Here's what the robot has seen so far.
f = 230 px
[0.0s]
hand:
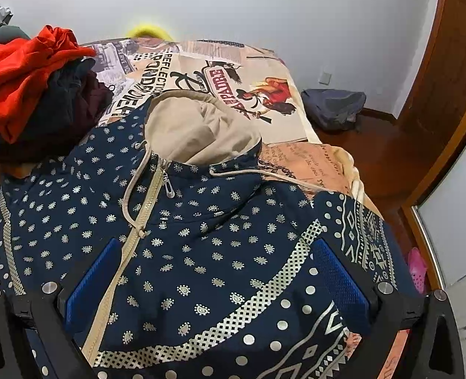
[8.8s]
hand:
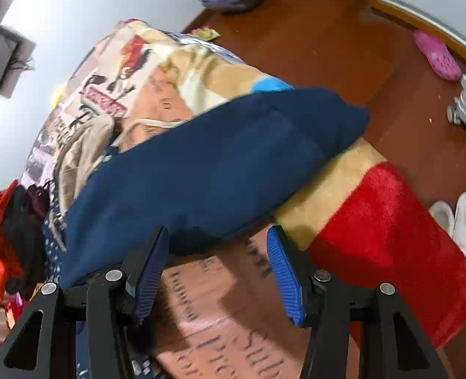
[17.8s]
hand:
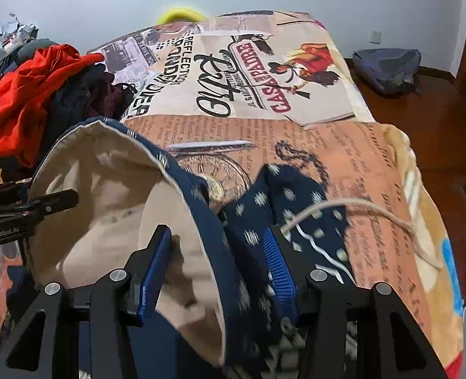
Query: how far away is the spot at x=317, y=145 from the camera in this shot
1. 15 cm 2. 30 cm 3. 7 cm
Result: 2. 30 cm
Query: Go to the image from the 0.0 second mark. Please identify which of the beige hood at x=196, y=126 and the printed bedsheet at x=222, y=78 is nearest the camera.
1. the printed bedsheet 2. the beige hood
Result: 2. the beige hood
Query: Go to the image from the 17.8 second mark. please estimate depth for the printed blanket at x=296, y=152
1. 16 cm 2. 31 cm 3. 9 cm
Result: 2. 31 cm
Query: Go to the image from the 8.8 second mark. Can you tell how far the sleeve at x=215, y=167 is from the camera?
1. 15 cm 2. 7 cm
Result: 1. 15 cm
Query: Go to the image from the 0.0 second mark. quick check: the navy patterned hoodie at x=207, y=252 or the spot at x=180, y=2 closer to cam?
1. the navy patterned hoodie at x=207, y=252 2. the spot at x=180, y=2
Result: 1. the navy patterned hoodie at x=207, y=252
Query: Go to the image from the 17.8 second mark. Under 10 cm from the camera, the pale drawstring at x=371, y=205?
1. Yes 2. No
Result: 2. No
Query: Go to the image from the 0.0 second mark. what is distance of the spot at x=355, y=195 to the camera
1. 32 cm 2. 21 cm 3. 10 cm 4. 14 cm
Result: 1. 32 cm
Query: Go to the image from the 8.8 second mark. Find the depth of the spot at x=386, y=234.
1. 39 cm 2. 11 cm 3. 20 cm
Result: 2. 11 cm
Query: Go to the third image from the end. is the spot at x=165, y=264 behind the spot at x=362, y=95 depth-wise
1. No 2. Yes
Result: 1. No
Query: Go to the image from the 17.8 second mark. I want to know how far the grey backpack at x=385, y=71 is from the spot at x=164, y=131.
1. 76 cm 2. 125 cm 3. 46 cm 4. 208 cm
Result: 2. 125 cm
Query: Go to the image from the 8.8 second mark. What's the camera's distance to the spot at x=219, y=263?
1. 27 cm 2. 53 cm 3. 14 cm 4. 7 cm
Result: 3. 14 cm
